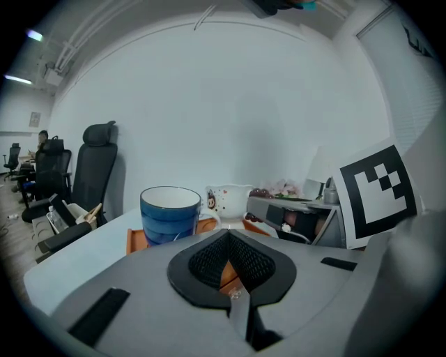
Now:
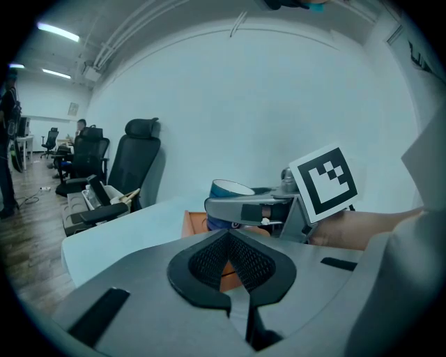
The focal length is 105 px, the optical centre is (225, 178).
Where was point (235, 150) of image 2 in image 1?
[197, 149]
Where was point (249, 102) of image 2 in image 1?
[209, 95]
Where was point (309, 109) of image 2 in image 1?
[274, 100]
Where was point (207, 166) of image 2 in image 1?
[169, 170]
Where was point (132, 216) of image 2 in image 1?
[87, 238]
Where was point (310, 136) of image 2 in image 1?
[276, 127]
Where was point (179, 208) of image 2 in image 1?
[137, 222]
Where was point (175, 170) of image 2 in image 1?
[137, 177]
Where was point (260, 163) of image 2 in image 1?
[225, 160]
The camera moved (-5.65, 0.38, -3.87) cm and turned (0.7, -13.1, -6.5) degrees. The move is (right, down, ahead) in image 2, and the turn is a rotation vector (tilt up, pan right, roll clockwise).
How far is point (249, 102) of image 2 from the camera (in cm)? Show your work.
Same point in image 1: (209, 95)
Lens distortion: too large to triangulate
Estimated depth ≈ 48.7 cm
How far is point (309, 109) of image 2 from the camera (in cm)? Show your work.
Same point in image 1: (274, 100)
Lens distortion: too large to triangulate
Estimated depth ≈ 40.5 cm
